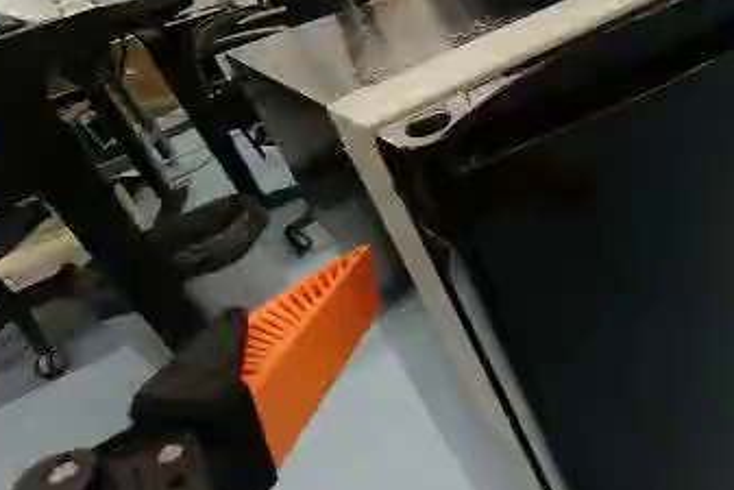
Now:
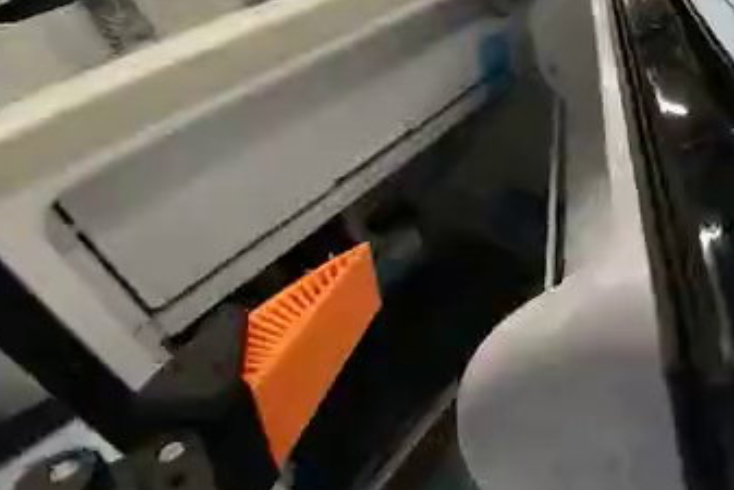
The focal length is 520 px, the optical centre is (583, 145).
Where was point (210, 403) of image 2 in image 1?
on the gripper
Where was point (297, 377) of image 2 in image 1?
on the gripper
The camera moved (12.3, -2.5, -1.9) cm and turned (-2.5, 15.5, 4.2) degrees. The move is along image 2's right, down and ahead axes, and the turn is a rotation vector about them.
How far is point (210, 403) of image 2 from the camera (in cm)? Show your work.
Same point in image 1: it moves with the camera, so can't triangulate
Depth: about 10.9 cm
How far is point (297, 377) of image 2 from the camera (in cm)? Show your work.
Same point in image 1: it moves with the camera, so can't triangulate
Depth: about 13.2 cm
